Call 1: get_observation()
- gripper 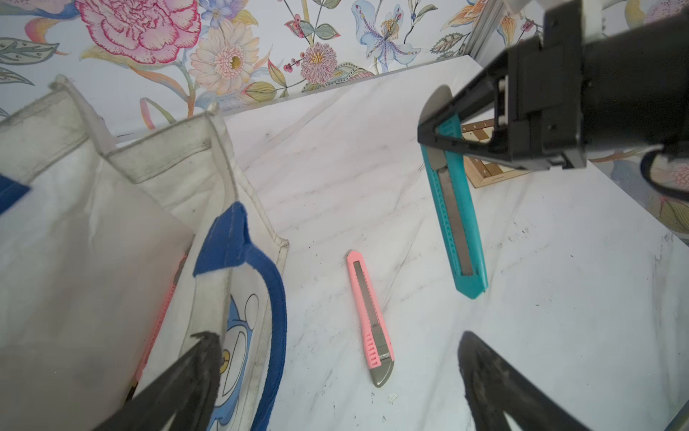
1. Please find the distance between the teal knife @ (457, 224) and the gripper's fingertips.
Roughly 14.4 centimeters.
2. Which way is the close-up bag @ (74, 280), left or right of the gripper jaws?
The close-up bag @ (74, 280)? left.
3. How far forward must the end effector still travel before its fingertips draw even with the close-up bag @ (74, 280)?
I'd say 8.9 centimeters.
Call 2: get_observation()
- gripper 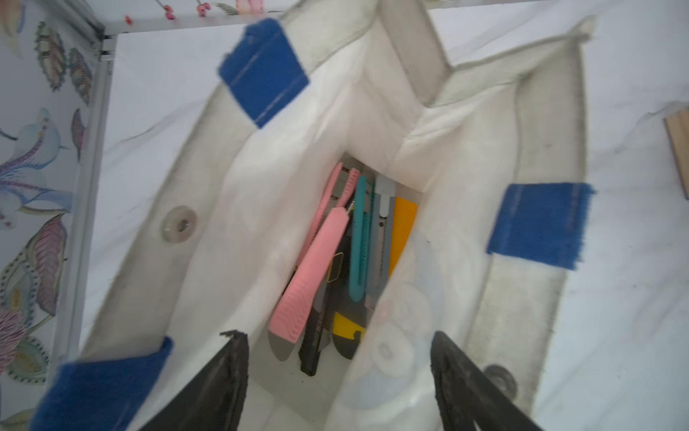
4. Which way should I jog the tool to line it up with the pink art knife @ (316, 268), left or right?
The pink art knife @ (316, 268)? left.
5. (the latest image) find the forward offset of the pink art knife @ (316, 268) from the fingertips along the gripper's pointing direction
15.5 centimeters more.
